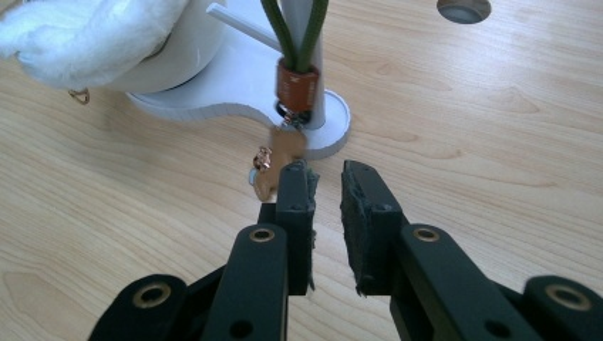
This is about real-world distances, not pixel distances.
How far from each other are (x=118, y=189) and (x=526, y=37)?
373 mm

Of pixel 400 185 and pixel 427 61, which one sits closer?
pixel 400 185

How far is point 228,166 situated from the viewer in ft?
0.80

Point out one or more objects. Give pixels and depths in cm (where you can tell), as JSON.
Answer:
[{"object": "brown bead", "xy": [297, 85], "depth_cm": 18.3}, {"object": "small tan charm", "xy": [275, 166]}, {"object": "green cord", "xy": [310, 40]}]

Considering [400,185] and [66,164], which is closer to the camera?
[400,185]

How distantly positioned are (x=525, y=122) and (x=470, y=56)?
0.08 metres

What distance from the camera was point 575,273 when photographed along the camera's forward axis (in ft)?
0.62

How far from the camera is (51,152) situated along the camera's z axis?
26.6 centimetres

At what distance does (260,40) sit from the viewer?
0.18 metres

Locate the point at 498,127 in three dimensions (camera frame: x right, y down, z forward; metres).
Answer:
(0.153, -0.033, 0.238)

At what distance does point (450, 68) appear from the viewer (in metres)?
0.27

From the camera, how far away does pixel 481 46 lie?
10.82 inches

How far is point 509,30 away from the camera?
28.0cm

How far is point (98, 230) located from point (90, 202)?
0.03 meters

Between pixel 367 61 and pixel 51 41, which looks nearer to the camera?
pixel 51 41

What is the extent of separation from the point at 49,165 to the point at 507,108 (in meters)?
0.38

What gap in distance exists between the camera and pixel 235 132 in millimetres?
257

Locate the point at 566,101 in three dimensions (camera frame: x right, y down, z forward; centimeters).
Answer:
(21.1, -5.4, 24.3)
